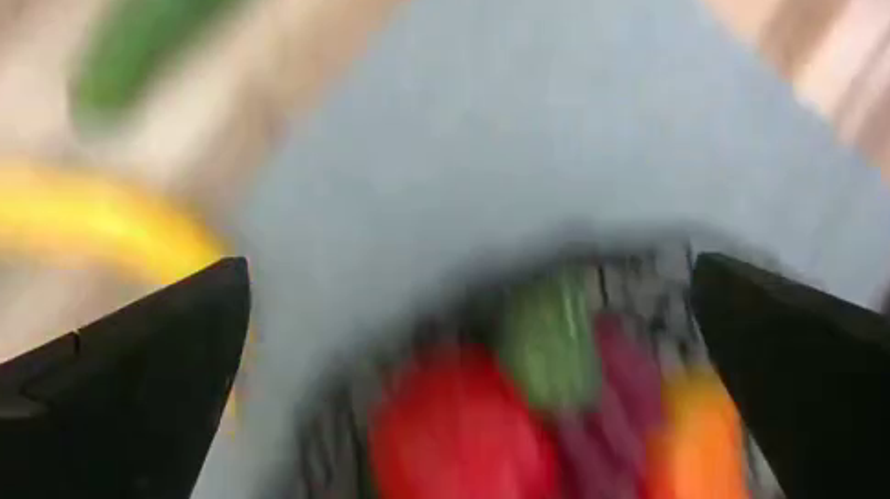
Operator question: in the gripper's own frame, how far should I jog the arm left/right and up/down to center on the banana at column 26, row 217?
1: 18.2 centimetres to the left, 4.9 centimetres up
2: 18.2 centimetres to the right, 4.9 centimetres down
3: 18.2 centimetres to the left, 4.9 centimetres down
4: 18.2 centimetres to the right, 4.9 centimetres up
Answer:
3: 18.2 centimetres to the left, 4.9 centimetres down
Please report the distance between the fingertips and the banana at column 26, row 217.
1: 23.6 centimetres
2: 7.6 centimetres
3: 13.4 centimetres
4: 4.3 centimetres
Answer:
1: 23.6 centimetres
